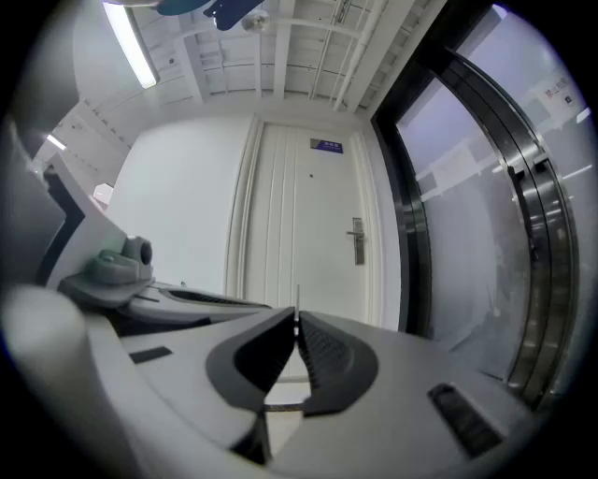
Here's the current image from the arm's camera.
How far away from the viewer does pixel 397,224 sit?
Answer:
37.8 inches.
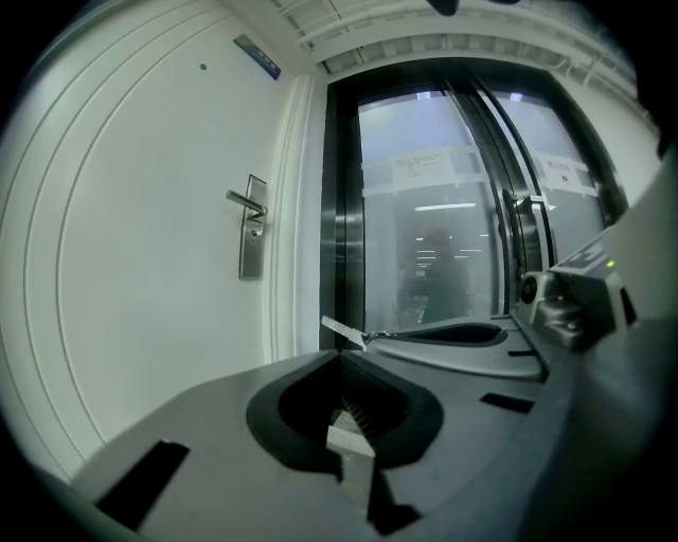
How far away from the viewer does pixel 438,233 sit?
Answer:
24.8 inches.
